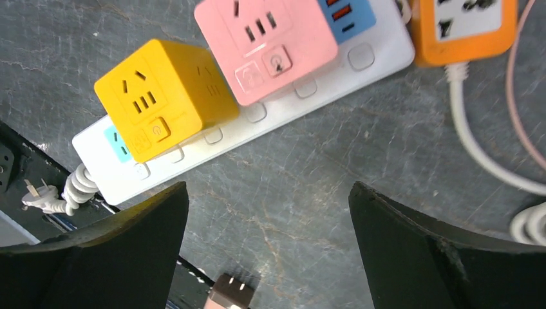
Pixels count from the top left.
From the camera's view, would pushing the yellow cube plug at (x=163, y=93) on its left side make it slide toward the white power strip?
A) no
B) yes
B
If the white power strip tows the yellow cube plug behind it, which way is the pair heading in the image, left or right?
A) right
B) left
A
